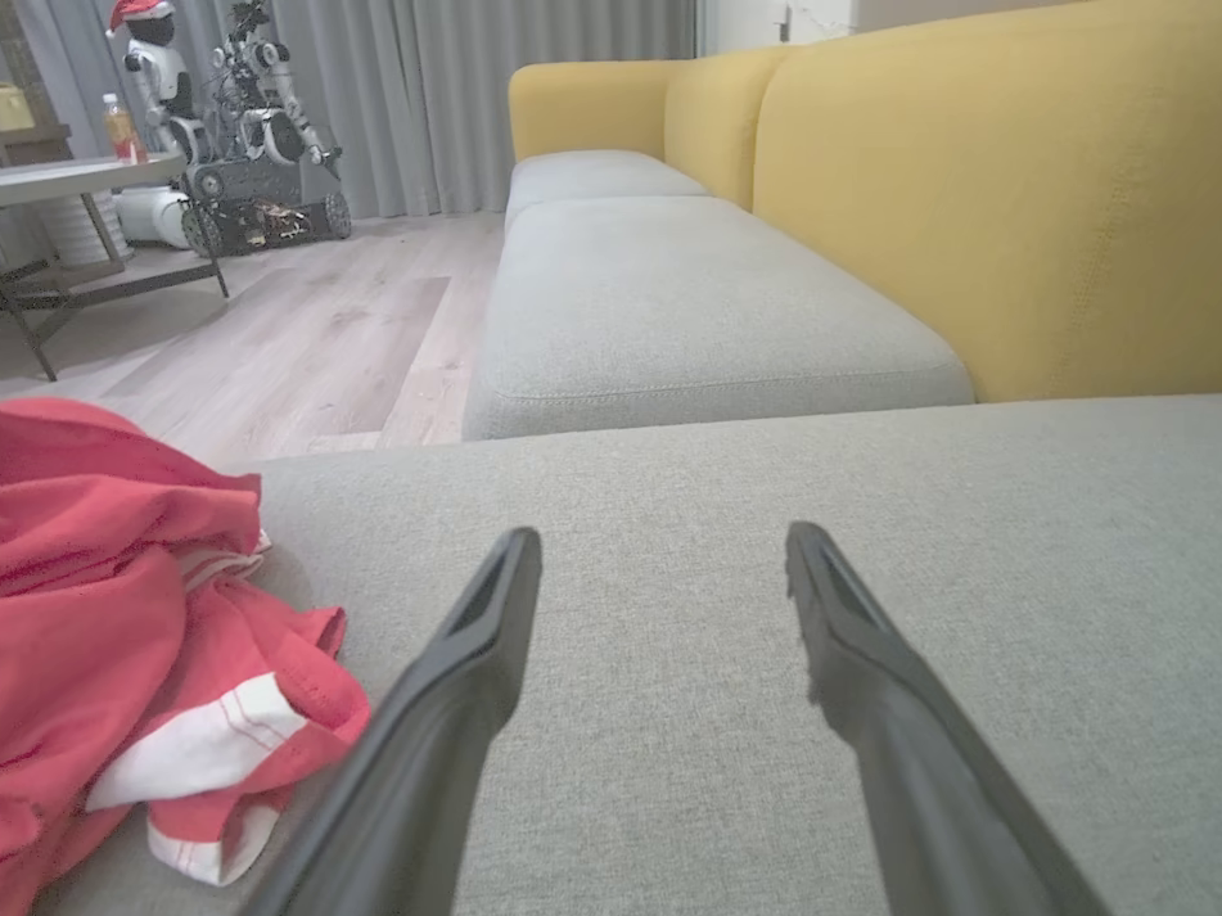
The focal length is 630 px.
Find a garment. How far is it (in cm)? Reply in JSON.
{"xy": [28, 617], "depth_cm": 18.9}
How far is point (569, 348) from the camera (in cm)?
66.6
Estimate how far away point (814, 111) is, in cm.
114.4
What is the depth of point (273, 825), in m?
0.215
